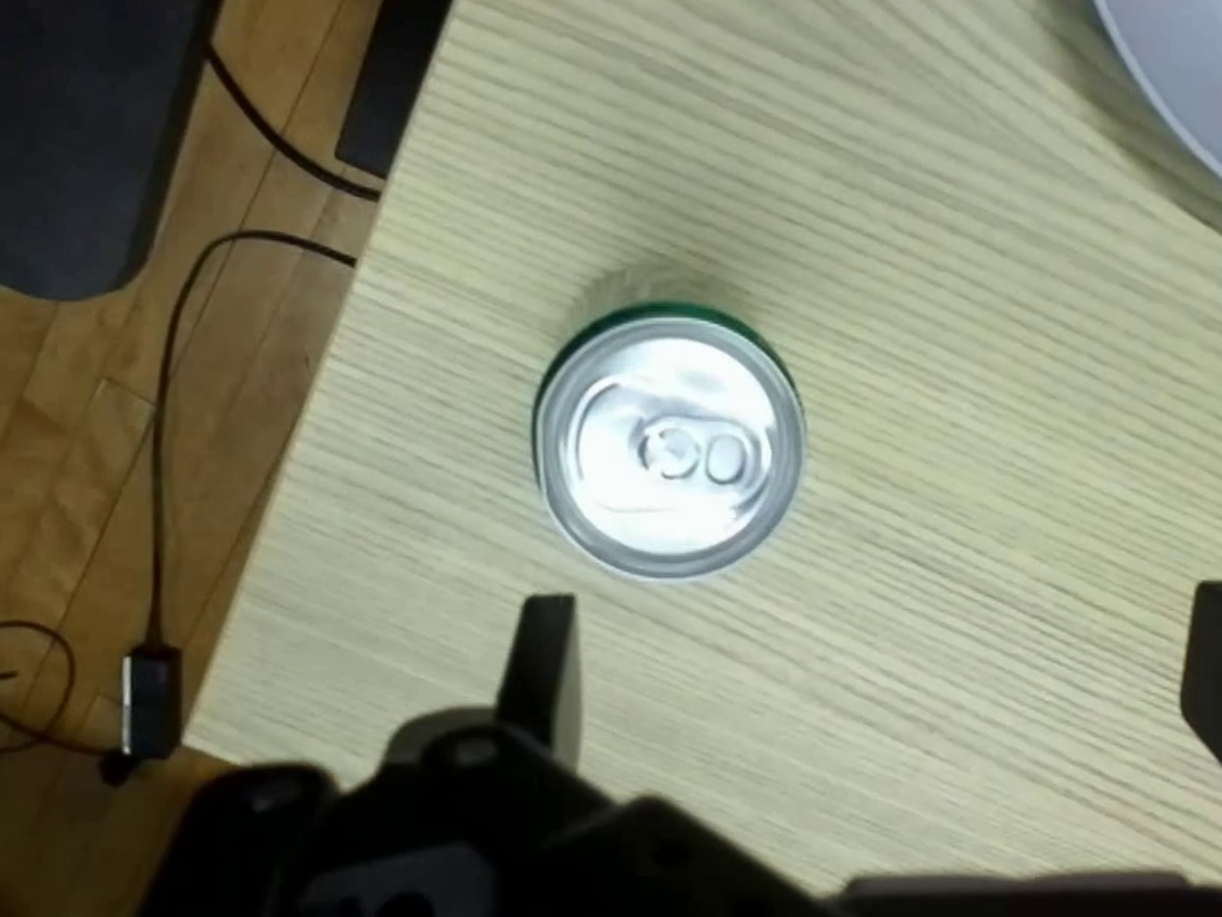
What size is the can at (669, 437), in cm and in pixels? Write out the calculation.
Physical size ≈ 5.6 cm
Endpoints: (669, 301), (669, 578)
Apparent size = 578 - 301 = 277 px
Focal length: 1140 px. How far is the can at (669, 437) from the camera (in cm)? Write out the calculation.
Distance = focal length * physical size / apparent size = 1140 * 5.6 / 277 = 23.0 cm
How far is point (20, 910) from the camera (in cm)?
123.5
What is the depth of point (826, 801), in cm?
36.8
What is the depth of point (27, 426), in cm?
108.4
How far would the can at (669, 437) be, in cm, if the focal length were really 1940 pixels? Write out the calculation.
Distance = focal length * physical size / apparent size = 1940 * 5.6 / 277 = 39.2 cm
